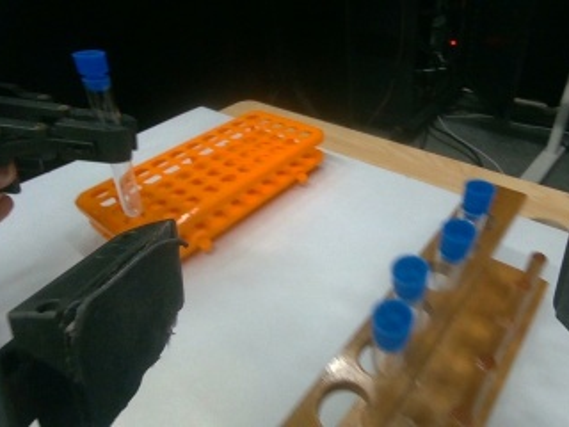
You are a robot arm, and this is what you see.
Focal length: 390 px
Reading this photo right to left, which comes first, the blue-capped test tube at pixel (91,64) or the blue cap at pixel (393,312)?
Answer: the blue cap
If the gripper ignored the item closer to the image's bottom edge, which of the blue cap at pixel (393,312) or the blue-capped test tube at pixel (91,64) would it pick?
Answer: the blue-capped test tube
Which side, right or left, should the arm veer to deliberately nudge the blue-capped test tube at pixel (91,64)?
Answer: left
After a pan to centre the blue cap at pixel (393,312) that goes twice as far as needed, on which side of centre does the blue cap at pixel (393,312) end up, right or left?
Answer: left
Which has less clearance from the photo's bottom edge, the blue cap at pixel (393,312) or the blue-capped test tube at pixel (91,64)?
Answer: the blue cap
